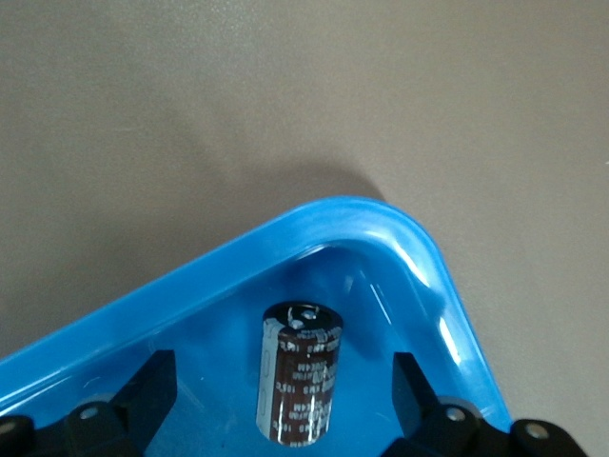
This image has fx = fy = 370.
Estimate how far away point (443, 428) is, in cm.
9.9
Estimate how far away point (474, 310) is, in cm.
16.2
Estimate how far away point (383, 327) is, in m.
0.16
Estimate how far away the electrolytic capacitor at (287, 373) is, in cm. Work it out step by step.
Real size ~ 2.8 cm
Edges: (259, 371), (335, 379)
Apparent size = sqrt((335 - 259)**2 + (379 - 371)**2) = 76 px
Distance from the camera = focal length * real size / apparent size = 370 * 2.8 / 76 = 13.6 cm
